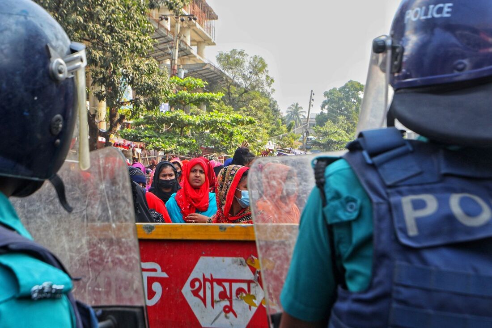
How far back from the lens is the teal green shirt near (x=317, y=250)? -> ~2.06 meters
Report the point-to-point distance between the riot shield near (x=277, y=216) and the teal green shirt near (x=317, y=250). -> ~0.32 meters
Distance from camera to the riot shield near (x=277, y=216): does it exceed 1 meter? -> yes
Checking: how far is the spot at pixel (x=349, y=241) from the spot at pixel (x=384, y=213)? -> ~0.12 meters
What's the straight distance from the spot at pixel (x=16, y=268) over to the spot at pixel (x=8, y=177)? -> ~0.31 meters
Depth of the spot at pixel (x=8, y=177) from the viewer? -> ~2.14 meters
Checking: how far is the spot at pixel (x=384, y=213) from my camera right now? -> ~1.98 meters
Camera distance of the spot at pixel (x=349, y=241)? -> ~2.02 meters
